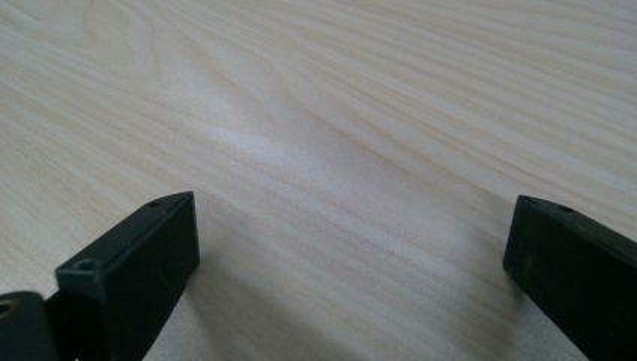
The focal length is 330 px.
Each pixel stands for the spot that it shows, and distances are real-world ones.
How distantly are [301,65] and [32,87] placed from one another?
0.108 metres

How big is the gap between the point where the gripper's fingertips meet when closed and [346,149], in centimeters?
1.8

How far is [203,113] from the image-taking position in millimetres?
123

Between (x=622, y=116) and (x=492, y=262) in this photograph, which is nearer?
(x=492, y=262)

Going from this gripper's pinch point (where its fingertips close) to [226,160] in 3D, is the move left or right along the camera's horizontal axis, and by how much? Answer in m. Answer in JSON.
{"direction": "left", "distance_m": 0.041}

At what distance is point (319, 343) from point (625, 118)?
138 mm

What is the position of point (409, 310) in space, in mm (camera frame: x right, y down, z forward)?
(26, 36, 91)

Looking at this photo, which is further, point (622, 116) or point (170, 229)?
point (622, 116)

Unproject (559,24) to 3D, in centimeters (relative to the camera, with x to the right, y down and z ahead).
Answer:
(10.9, -7.0, 14.6)

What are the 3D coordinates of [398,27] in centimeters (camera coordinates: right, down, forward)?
(3.6, -6.8, 14.5)

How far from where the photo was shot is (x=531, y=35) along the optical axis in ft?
0.469

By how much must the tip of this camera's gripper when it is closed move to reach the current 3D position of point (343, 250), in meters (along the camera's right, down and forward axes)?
(-0.001, 0.015, -0.013)

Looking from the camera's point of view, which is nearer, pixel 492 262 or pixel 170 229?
pixel 170 229

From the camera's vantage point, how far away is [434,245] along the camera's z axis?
0.327ft

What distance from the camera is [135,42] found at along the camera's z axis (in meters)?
0.142

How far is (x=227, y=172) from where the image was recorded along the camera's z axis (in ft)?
0.367

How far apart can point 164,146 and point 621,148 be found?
0.163 meters

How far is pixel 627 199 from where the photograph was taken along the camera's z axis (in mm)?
107

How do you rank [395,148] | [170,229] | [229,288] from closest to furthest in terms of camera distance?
1. [170,229]
2. [229,288]
3. [395,148]

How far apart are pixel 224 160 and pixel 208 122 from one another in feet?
0.060

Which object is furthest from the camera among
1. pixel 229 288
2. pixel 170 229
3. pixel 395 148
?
pixel 395 148

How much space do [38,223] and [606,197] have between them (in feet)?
0.605

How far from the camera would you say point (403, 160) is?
11.4 centimetres

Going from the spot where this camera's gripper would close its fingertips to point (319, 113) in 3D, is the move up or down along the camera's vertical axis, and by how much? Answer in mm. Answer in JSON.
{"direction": "up", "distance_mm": 32}

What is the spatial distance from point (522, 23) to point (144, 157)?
6.65 inches

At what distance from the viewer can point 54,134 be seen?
0.392ft

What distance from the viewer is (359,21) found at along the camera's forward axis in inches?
5.81
